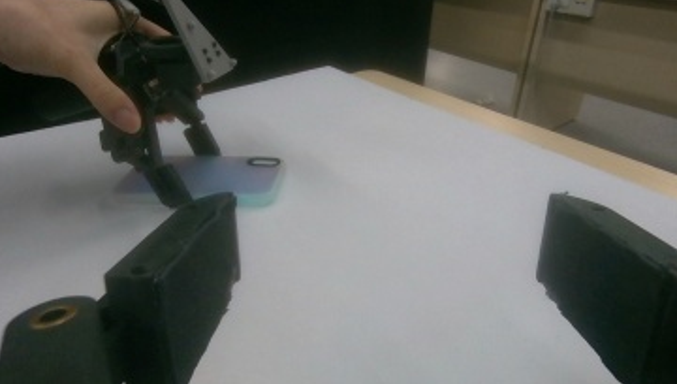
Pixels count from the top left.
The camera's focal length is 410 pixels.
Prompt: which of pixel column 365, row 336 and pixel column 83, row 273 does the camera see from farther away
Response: I'd go with pixel column 83, row 273.

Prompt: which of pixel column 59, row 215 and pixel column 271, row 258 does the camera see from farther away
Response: I'd go with pixel column 59, row 215.

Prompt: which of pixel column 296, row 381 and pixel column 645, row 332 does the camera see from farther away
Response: I'd go with pixel column 296, row 381.

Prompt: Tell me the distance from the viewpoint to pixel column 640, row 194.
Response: Maybe 35.7cm.

